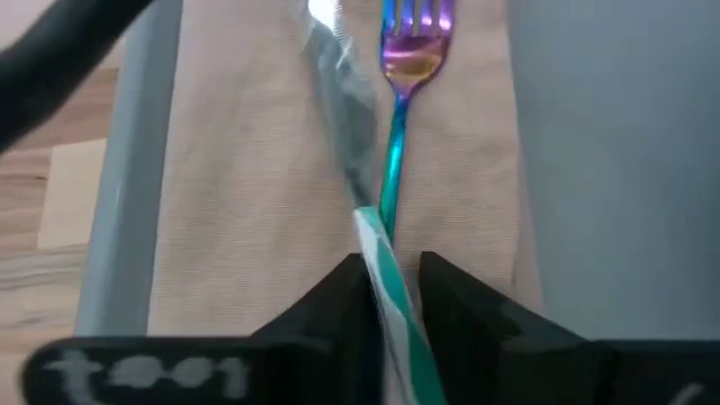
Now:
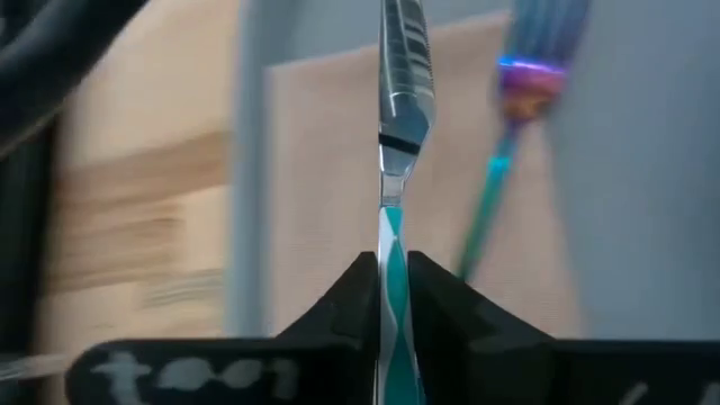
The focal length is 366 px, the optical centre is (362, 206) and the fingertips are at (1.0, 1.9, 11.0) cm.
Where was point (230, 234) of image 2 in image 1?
[99, 199]
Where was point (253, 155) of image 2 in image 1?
[147, 101]
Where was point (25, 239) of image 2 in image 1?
out of view
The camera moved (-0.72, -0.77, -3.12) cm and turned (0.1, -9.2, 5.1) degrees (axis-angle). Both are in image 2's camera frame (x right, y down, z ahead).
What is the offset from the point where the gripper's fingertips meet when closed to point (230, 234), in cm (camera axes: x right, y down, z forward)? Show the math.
Match in image 1: (99, 199)
Lens distortion: small
With the camera's turn undone = (99, 199) rotated by (-0.1, 9.2, -5.1) degrees = (180, 219)
Disparity in x = 180 - 230 = -50 px
Pixels from centre = 180 - 362 = -182 px
Depth = (focal length · move right - pixels from centre · move ahead) / disparity = (366 · (-0.72) - (-182) · (-3.12)) / (-50) = (-263.52 - 567.84) / (-50) = -831.36 / (-50) = 16.6 cm
Right of the camera = (x - centre x) · depth / focal length = (230 - 362) · 16.6 / 366 = -6.0 cm
Down from the camera = (y - centre y) · depth / focal length = (234 - 206) · 16.6 / 366 = 1.3 cm
From the fingertips = (right, down, depth) - fingertips = (-6.0, 1.3, 16.6) - (1.0, 1.9, 11.0) = (-7.0, -0.6, 5.6) cm
Between the fingers? no
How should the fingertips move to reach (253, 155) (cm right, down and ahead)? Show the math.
Match in image 1: (147, 101)
Lens distortion: small
With the camera's turn undone = (147, 101) rotated by (-0.1, 9.2, -5.1) degrees = (212, 125)
Disparity in x = 212 - 253 = -41 px
Pixels from centre = 212 - 362 = -150 px
Depth = (focal length · move right - pixels from centre · move ahead) / disparity = (366 · (-0.72) - (-150) · (-3.12)) / (-41) = (-263.52 - 468) / (-41) = -731.52 / (-41) = 17.8 cm
Right of the camera = (x - centre x) · depth / focal length = (253 - 362) · 17.8 / 366 = -5.3 cm
Down from the camera = (y - centre y) · depth / focal length = (155 - 206) · 17.8 / 366 = -2.5 cm
From the fingertips = (right, down, depth) - fingertips = (-5.3, -2.5, 17.8) - (1.0, 1.9, 11.0) = (-6.3, -4.4, 6.8) cm
Between the fingers? no
